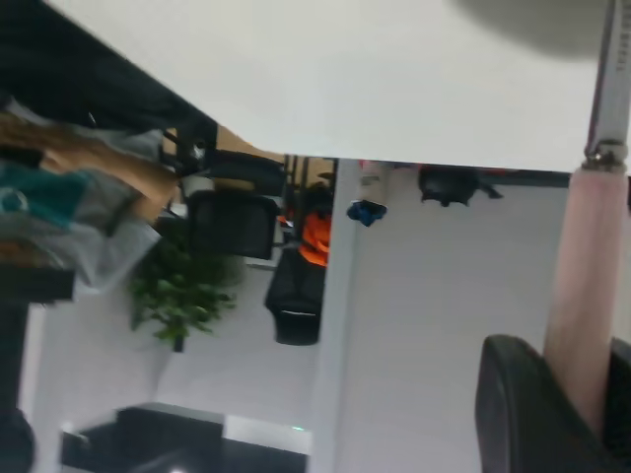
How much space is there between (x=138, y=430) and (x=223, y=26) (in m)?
5.09

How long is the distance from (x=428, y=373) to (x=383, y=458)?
0.808ft

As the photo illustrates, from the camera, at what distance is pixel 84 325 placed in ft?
14.87

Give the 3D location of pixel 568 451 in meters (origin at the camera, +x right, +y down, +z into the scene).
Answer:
(0.034, 0.029, 0.085)

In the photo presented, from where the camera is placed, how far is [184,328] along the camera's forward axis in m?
5.18

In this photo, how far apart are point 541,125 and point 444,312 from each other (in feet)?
3.62

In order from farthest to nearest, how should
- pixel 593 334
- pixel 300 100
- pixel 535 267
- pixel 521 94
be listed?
pixel 535 267 > pixel 300 100 > pixel 521 94 > pixel 593 334

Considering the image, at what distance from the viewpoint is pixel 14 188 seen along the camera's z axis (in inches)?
55.33

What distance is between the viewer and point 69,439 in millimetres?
4540

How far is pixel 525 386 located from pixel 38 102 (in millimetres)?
1459

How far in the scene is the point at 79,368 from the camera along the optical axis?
4.53 metres

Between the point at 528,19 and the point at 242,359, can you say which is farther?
the point at 242,359

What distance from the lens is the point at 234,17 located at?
37.4 cm

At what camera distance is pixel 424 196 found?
1.50m

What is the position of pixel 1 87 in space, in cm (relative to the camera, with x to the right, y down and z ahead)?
(-68.4, -33.5, 130.2)

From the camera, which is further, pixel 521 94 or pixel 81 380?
pixel 81 380

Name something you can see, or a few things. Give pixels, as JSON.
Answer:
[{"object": "pink spoon handle", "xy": [592, 297]}]

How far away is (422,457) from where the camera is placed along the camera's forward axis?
1.51m
